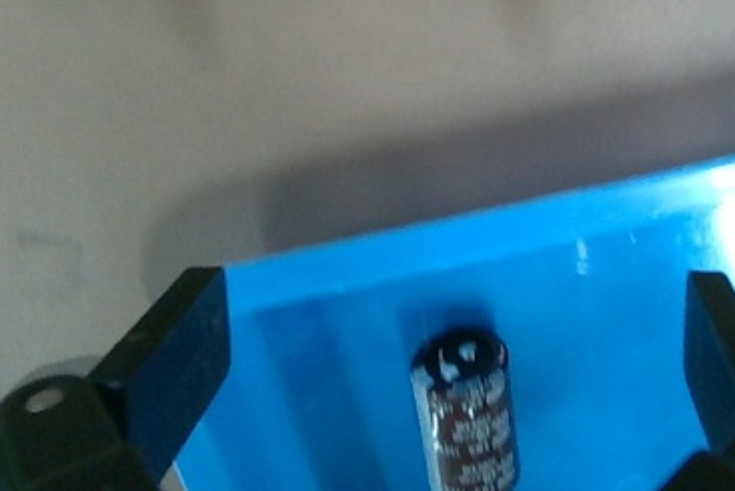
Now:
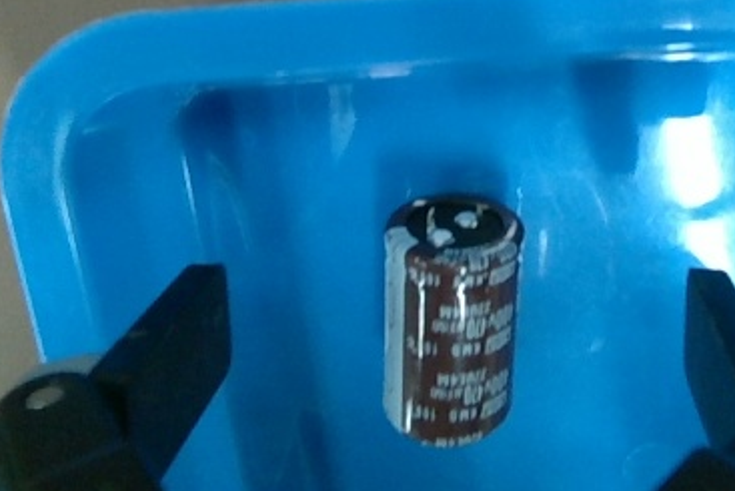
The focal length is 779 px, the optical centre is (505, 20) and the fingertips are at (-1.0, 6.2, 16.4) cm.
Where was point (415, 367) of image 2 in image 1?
[446, 466]
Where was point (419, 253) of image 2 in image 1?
[436, 390]
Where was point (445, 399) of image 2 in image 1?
[470, 483]
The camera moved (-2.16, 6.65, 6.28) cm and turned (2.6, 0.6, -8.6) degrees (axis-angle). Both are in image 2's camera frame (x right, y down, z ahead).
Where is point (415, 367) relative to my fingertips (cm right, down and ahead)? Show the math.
In image 1: (446, 466)
Lens distortion: small
Corrected for the turn = (446, 466) rotated by (-2.6, -0.6, 8.6) degrees = (365, 500)
Disparity in y = 500 − 367 = 133 px
Pixels from centre = 500 − 20 = 480 px
Depth = (focal length × move down − pixels from centre × move ahead) ÷ disparity = (779 × 6.65 − 480 × 6.28) ÷ 133 = (5180.35 − 3014.4) ÷ 133 = 2165.95 ÷ 133 = 16.3 cm
Right of the camera = (x − centre x) × depth ÷ focal length = (415 − 505) × 16.3 ÷ 779 = -1.9 cm
Down from the camera = (y − centre y) × depth ÷ focal length = (367 − 20) × 16.3 ÷ 779 = 7.3 cm
Offset = (right, down, depth) − fingertips = (-1.9, 7.3, 16.3) − (-1.0, 6.2, 16.4) = (-0.9, 1.1, -0.1) cm
Between the fingers? maybe
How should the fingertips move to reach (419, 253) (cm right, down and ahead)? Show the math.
In image 1: (436, 390)
Lens distortion: small
Corrected for the turn = (436, 390) rotated by (-2.6, -0.6, 8.6) degrees = (368, 419)
Disparity in y = 419 − 253 = 166 px
Pixels from centre = 419 − 20 = 399 px
Depth = (focal length × move down − pixels from centre × move ahead) ÷ disparity = (779 × 6.65 − 399 × 6.28) ÷ 166 = (5180.35 − 2505.72) ÷ 166 = 2674.63 ÷ 166 = 16.1 cm
Right of the camera = (x − centre x) × depth ÷ focal length = (419 − 505) × 16.1 ÷ 779 = -1.8 cm
Down from the camera = (y − centre y) × depth ÷ focal length = (253 − 20) × 16.1 ÷ 779 = 4.8 cm
Offset = (right, down, depth) − fingertips = (-1.8, 4.8, 16.1) − (-1.0, 6.2, 16.4) = (-0.8, -1.4, -0.3) cm
Between the fingers? maybe
